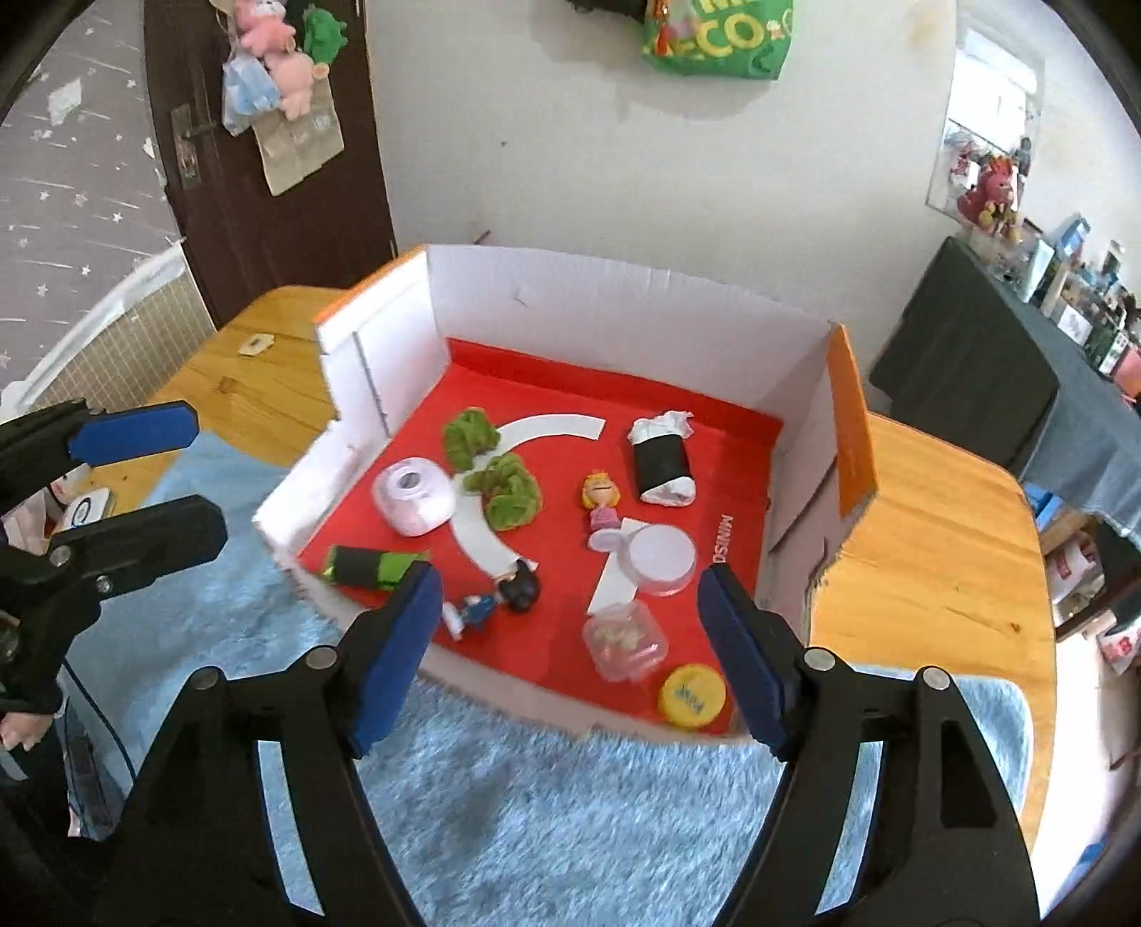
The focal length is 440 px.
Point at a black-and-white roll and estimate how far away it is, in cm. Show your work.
Location: (663, 474)
Edge pixels: (635, 461), (687, 458)
Size in the image = √((687 − 635)² + (461 − 458)²) = 52 px
Actual size ≈ 3.3 cm
Distance from the camera = focal length × actual size / size in the image = 440 × 3.3 / 52 = 27.9 cm
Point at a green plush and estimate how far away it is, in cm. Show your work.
Location: (469, 436)
Edge pixels: (446, 456), (489, 421)
Size in the image = √((489 − 446)² + (456 − 421)²) = 55 px
Actual size ≈ 3.7 cm
Distance from the camera = focal length × actual size / size in the image = 440 × 3.7 / 55 = 29.6 cm
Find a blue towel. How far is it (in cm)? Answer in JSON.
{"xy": [632, 835], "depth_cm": 15.6}
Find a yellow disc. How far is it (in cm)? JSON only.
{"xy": [691, 697], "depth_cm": 18.8}
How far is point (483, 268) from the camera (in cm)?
27.6
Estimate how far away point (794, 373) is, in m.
0.251
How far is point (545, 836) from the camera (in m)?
0.163
